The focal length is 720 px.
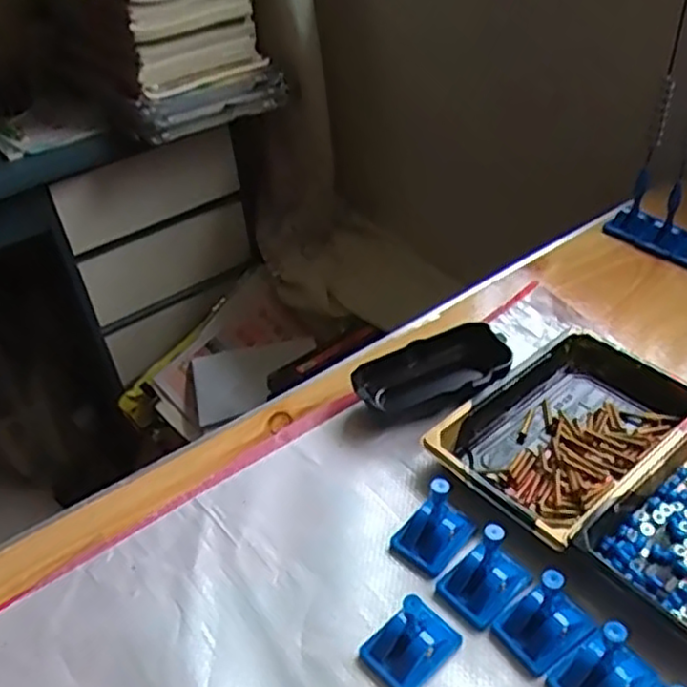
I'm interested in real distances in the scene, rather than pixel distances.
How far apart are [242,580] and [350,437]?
0.123 m

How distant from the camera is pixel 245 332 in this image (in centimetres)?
126.0

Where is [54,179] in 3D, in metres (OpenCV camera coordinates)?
(-0.408, -0.231, 1.012)

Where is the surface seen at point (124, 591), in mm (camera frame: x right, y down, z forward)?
(-123, 139, 402)

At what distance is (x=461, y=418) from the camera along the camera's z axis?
1.524 feet

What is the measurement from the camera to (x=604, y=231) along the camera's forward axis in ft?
2.170

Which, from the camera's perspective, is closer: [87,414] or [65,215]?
[65,215]

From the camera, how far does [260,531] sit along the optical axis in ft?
1.400

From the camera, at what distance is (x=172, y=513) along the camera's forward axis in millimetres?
446

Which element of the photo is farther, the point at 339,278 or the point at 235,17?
the point at 339,278

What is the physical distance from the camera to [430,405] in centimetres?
49.1

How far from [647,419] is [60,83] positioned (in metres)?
1.058

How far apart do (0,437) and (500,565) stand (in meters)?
1.346

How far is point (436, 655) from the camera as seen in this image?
14.02 inches

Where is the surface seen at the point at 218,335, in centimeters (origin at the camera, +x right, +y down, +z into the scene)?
(-22.0, -1.4, 125.7)

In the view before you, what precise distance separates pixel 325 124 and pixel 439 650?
39.21 inches

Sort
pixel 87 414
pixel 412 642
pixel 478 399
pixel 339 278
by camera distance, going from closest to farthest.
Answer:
pixel 412 642 → pixel 478 399 → pixel 339 278 → pixel 87 414

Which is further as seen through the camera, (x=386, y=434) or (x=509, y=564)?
(x=386, y=434)

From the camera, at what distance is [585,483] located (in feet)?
1.420

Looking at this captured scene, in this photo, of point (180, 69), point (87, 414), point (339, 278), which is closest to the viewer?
point (180, 69)

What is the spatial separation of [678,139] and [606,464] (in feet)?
1.008

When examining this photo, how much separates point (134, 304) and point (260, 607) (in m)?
0.898

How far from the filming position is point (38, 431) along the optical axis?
1461mm
